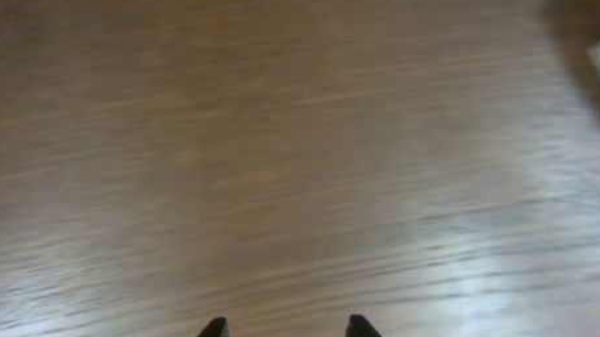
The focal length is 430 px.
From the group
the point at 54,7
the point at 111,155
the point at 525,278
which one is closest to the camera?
the point at 54,7

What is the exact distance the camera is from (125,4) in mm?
128

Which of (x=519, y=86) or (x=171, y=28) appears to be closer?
(x=171, y=28)

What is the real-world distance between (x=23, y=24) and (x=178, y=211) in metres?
0.077

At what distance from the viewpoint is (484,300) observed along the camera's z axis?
195 mm

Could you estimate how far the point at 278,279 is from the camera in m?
0.177

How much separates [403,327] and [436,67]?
119mm

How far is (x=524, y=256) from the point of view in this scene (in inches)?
7.34

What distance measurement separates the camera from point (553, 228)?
0.182 meters

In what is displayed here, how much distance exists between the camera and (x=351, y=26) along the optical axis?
13.9cm

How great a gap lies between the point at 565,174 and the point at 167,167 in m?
0.154

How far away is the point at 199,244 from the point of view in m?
0.165

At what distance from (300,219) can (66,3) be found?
105 millimetres

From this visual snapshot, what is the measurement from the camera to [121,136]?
0.473 ft

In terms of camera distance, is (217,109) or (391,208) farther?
(391,208)

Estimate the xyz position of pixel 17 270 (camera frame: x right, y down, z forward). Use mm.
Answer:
(-109, 40, 161)

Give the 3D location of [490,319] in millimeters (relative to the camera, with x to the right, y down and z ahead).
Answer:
(90, 72, 201)

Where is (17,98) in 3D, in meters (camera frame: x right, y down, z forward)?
(-0.090, -0.023, 0.135)

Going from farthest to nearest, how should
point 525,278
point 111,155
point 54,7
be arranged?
1. point 525,278
2. point 111,155
3. point 54,7

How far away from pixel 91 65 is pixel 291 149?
0.231 feet

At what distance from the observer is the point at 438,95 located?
152 millimetres

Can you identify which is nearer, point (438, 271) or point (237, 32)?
point (237, 32)

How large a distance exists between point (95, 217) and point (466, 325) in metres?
0.171
